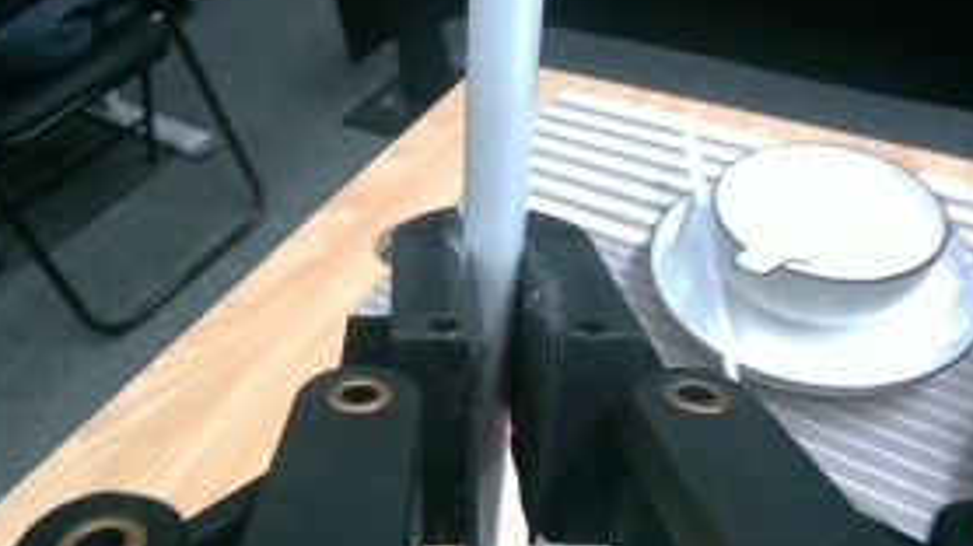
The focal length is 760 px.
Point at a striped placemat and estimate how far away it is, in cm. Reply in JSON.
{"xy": [901, 442], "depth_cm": 38.1}
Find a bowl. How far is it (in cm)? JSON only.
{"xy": [831, 225], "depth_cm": 42.7}
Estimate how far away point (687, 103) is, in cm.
61.9
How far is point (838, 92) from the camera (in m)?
1.485
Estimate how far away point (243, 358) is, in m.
0.487
